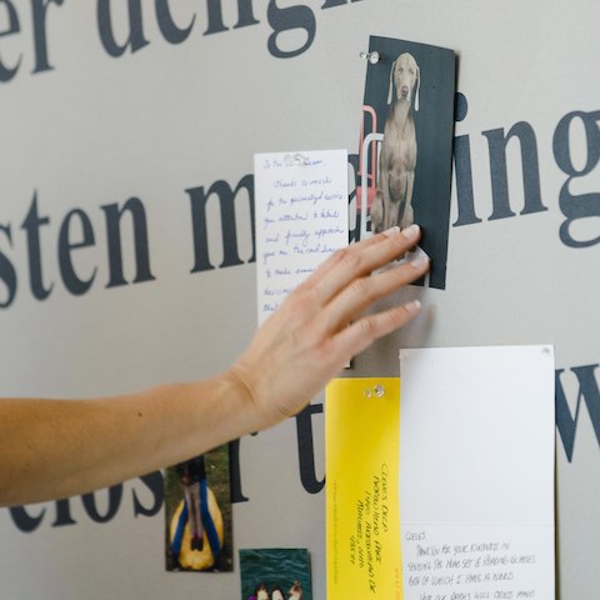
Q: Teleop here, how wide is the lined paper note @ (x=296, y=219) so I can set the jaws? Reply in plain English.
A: Side to side, the width of the lined paper note @ (x=296, y=219) is about 6.4 cm.
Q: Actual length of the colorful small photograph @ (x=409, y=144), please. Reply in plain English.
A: The true length of the colorful small photograph @ (x=409, y=144), not its pixel size, is 16.2 cm.
